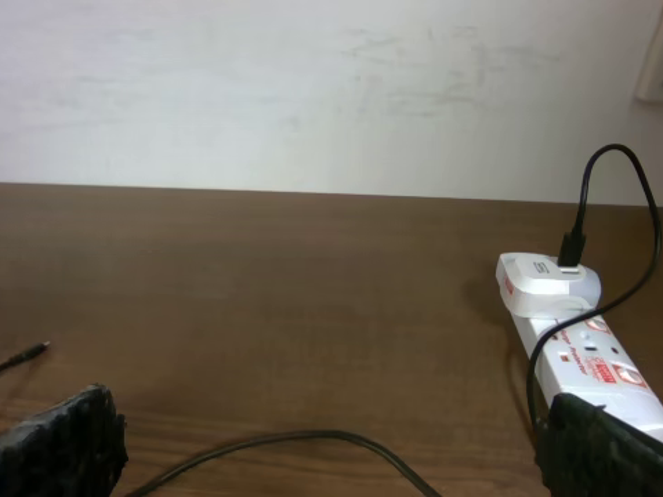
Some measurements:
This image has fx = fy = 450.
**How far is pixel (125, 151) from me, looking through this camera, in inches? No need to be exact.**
That's 24 inches.

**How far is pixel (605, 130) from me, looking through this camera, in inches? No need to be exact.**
That's 22 inches.

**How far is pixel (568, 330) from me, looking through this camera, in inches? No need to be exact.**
That's 13 inches.

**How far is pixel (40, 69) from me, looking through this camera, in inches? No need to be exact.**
That's 22 inches.

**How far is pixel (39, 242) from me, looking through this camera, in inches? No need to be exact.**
That's 20 inches.

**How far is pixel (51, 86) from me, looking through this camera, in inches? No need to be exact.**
That's 23 inches.

